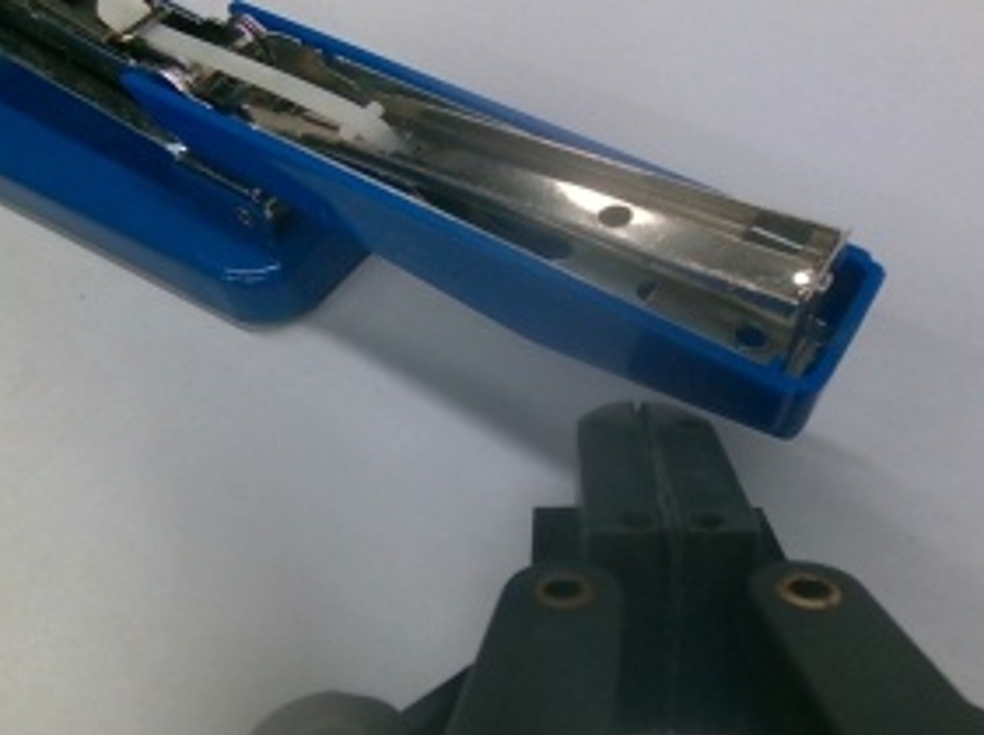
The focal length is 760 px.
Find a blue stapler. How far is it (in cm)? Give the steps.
Position in the image: (229, 148)
Edge pixels: (286, 320), (385, 62)
Apparent size = √((385 - 286)² + (320 - 62)²) = 276 px
Actual size ≈ 4.5 cm
Distance from the camera = focal length × actual size / apparent size = 760 × 4.5 / 276 = 12.4 cm
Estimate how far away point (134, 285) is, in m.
0.14
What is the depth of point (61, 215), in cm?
13.8
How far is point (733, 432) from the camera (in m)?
0.12
